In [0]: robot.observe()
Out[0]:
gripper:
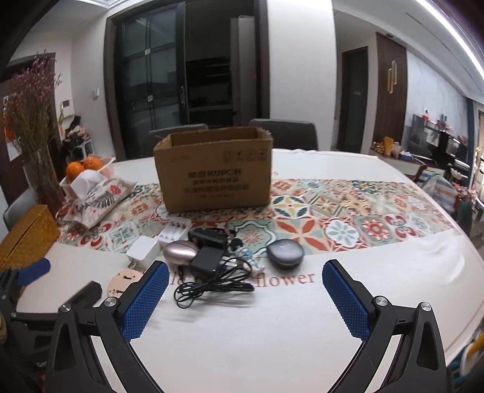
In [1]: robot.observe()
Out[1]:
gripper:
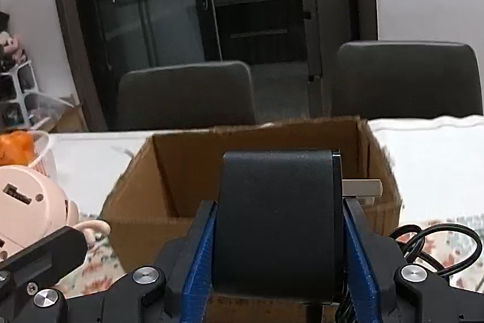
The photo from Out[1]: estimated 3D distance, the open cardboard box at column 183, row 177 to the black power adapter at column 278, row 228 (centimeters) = 30.3
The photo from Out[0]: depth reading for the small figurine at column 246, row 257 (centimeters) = 26.5
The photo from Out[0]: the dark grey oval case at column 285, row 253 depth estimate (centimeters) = 26.4
